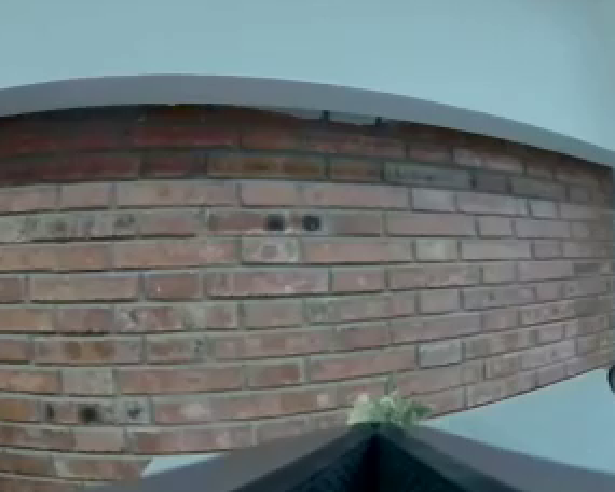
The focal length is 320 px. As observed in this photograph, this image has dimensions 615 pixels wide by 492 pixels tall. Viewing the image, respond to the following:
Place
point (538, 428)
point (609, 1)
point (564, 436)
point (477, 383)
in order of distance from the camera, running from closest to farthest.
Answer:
point (564, 436)
point (538, 428)
point (477, 383)
point (609, 1)

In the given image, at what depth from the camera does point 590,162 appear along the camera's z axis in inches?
31.61

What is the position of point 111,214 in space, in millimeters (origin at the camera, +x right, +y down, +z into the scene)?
(-375, -61, 601)

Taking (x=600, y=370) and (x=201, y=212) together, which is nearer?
(x=201, y=212)

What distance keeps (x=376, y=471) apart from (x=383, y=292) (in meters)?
0.57

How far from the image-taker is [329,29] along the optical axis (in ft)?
1.82

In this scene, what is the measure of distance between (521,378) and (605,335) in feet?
1.31

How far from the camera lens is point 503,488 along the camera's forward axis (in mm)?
54

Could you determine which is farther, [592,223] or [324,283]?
[592,223]

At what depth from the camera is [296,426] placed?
593mm

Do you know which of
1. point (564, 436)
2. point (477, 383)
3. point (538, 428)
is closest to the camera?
point (564, 436)

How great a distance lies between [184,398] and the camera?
1.888 ft

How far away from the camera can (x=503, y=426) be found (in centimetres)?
53.2

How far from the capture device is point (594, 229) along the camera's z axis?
2.529 feet

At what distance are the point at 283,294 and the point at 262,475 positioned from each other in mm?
554

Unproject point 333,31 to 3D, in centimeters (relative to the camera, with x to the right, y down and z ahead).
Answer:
(3.4, -40.4, 55.7)

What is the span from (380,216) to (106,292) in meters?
0.56

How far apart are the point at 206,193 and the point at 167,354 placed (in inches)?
12.17

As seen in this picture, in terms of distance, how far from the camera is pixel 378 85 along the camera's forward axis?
1.827 ft

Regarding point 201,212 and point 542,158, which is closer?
point 201,212

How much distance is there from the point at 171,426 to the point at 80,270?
334 mm

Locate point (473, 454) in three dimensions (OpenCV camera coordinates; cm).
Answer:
(4.4, 5.9, 7.3)

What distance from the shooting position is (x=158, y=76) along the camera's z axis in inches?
20.07
